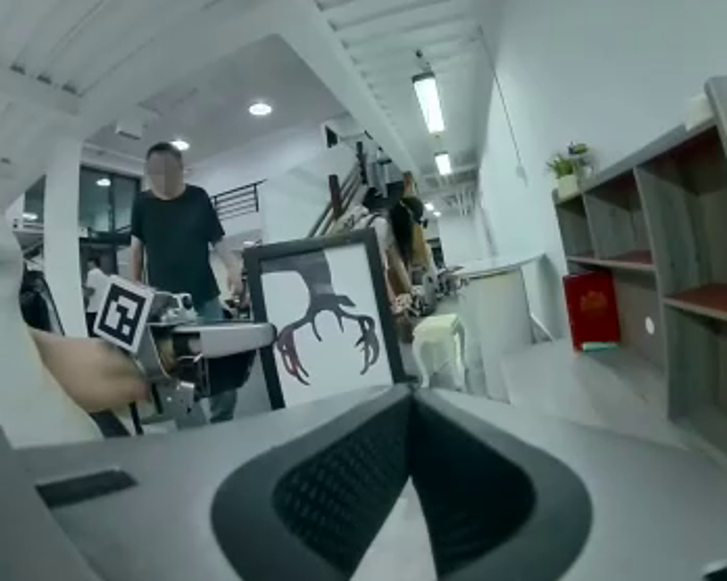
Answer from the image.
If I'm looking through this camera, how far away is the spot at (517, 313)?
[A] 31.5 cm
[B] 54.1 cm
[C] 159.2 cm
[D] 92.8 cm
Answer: C
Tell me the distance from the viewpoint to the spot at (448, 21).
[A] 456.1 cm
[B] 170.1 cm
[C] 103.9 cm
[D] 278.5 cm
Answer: B
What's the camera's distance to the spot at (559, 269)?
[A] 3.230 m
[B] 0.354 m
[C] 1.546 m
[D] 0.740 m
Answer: C
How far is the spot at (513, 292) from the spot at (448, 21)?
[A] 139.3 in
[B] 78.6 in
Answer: B
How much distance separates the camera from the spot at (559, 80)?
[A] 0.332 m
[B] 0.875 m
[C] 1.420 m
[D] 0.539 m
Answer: B
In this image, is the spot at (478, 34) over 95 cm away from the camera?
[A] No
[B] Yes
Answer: B
